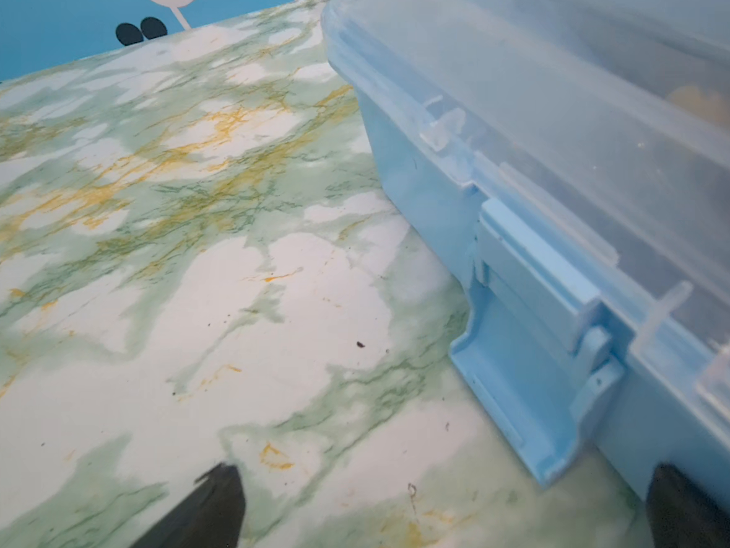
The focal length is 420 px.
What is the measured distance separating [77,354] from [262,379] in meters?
0.082

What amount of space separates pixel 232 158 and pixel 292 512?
0.610ft

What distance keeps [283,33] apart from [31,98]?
0.630 feet

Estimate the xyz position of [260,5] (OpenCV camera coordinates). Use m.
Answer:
(-0.101, -0.252, 0.428)

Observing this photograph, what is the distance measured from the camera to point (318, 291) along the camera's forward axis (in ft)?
0.598

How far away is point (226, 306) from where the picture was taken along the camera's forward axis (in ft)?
0.622

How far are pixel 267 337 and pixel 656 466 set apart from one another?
136 millimetres

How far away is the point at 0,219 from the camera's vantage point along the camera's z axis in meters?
0.265

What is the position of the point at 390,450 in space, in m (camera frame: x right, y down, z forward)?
(0.010, 0.052, 0.136)

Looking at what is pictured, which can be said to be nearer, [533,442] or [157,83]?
[533,442]

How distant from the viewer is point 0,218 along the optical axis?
266mm

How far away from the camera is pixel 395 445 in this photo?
137 mm

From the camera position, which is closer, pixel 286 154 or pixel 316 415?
pixel 316 415

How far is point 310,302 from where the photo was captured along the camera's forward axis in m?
0.180

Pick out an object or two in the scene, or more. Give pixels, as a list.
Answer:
- side latch [530,354]

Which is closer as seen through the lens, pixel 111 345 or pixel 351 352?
pixel 351 352

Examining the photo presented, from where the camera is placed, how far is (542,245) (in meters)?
0.093

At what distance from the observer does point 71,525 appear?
15.2 centimetres
